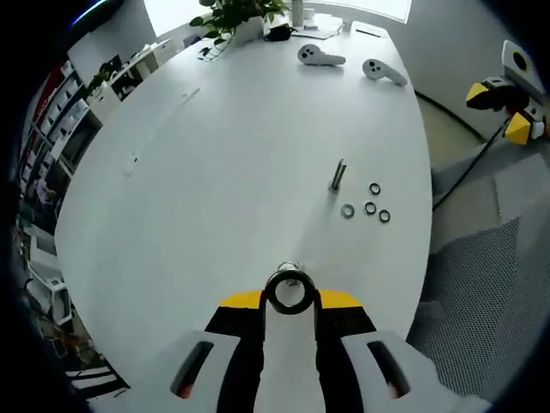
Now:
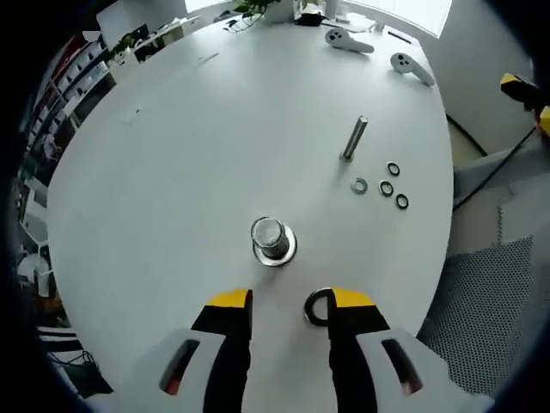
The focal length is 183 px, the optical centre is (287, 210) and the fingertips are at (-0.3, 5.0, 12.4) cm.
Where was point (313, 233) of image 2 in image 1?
[314, 258]
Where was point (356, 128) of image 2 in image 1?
[338, 168]
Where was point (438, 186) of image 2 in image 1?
[416, 193]
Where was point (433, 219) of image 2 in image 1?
[413, 226]
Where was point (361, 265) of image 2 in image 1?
[354, 276]
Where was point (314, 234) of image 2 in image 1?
[315, 258]
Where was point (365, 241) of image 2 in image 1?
[356, 256]
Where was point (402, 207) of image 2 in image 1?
[385, 221]
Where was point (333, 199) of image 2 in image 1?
[326, 226]
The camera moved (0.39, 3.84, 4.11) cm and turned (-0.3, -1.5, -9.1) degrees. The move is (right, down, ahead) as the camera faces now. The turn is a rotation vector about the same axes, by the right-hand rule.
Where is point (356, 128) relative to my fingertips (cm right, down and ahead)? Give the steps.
In image 1: (338, 168)
Lens distortion: too large to triangulate
Depth by eye ≈ 14.9 cm
Right of the camera ≈ 6.4 cm
Down from the camera ≈ -7.6 cm
Offset = (right, down, depth) - fingertips = (6.4, -7.6, 14.9) - (-0.3, 5.0, 12.4) = (6.7, -12.6, 2.5) cm
If I closed now, would that point be between the fingertips? no
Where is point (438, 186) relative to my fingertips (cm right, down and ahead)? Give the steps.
In image 1: (416, 193)
Lens distortion: too large to triangulate
Depth by eye ≈ 18.6 cm
Right of the camera ≈ 20.8 cm
Down from the camera ≈ -3.3 cm
Offset = (right, down, depth) - fingertips = (20.8, -3.3, 18.6) - (-0.3, 5.0, 12.4) = (21.1, -8.3, 6.2) cm
If I closed now, would that point be between the fingertips? no
